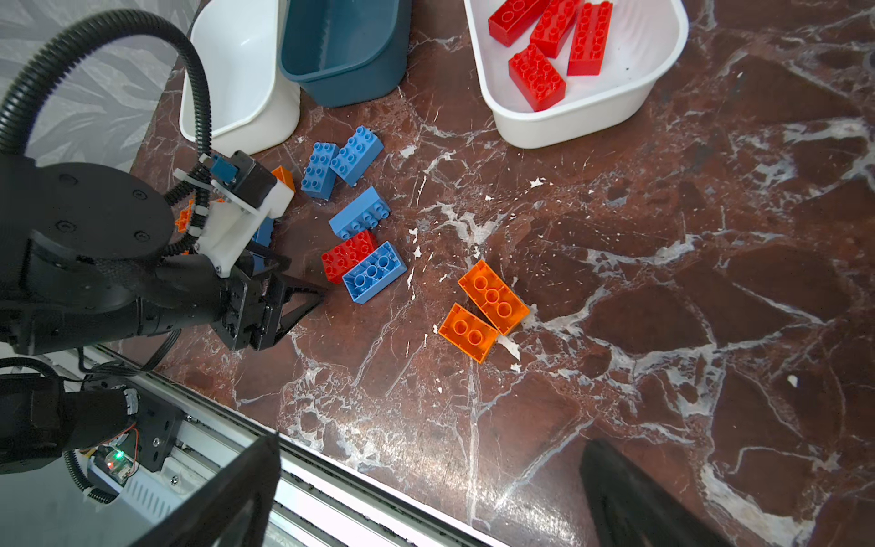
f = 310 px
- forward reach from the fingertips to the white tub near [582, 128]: 25 centimeters
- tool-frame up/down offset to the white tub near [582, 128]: up 7 centimeters
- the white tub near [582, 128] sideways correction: right 15 centimeters
